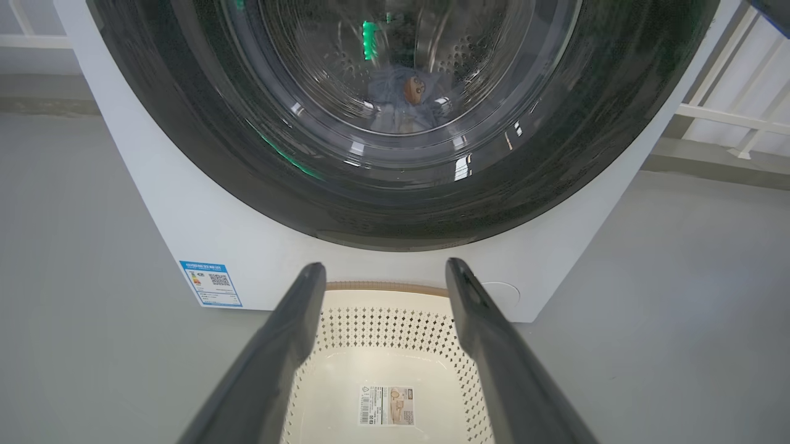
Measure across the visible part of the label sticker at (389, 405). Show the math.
Physical size ≈ 7.6 cm
Endpoints: (359, 405), (413, 405)
Size in pixels = 413 − 359 = 54 px
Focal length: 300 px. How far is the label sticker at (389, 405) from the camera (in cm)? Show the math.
Depth = focal length × physical size / size in pixels = 300 × 7.6 / 54 = 42.2 cm
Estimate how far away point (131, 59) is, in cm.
21.5
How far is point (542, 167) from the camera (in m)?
0.29
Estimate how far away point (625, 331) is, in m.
0.55
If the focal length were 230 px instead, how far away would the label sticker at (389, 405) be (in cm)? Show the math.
Depth = focal length × physical size / size in pixels = 230 × 7.6 / 54 = 32.4 cm
